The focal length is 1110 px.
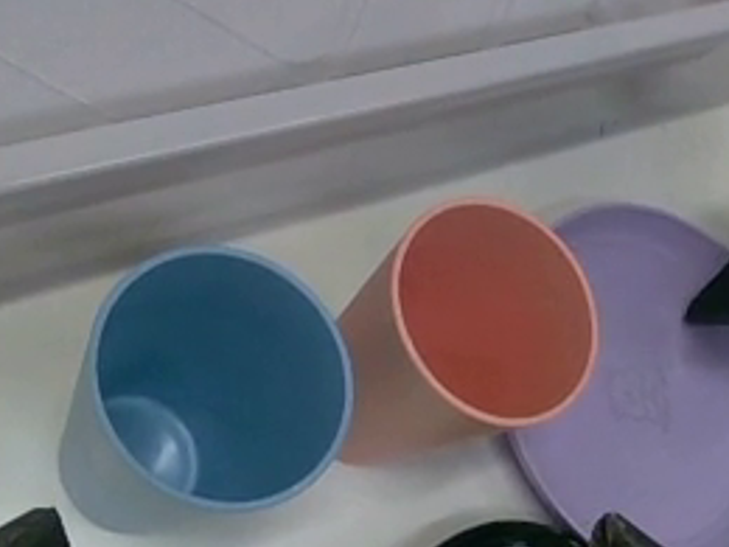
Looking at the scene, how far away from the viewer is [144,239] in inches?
19.29

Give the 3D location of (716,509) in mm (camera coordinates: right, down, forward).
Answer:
(186, 125, 571)

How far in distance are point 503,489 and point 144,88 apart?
251 mm

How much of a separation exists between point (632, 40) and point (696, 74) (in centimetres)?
20.5

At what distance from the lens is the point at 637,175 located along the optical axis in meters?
0.64

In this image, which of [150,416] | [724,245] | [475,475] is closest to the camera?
[150,416]

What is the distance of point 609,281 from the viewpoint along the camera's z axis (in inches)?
23.19

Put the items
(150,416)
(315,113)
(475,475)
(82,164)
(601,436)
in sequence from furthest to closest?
(601,436) > (475,475) > (150,416) > (315,113) > (82,164)

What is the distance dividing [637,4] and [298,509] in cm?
38.3

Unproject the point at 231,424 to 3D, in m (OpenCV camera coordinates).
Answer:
(-0.052, 0.060, 0.432)

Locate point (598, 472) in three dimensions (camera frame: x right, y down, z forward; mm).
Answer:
(118, 101, 548)

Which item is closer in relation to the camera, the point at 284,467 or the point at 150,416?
the point at 284,467

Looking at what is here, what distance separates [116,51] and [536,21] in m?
0.25

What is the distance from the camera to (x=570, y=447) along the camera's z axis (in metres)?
0.55

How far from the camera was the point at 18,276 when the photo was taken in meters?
0.46

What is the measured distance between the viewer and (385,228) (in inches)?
21.59

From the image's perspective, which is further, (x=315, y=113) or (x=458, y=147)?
(x=458, y=147)

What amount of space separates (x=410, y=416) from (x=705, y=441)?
9.62 inches

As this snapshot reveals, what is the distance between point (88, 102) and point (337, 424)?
22.1cm

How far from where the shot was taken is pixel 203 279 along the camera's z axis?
370mm

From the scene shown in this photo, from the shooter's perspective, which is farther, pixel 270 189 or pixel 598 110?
pixel 598 110

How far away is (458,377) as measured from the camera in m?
0.45

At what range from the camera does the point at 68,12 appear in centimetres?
51.2
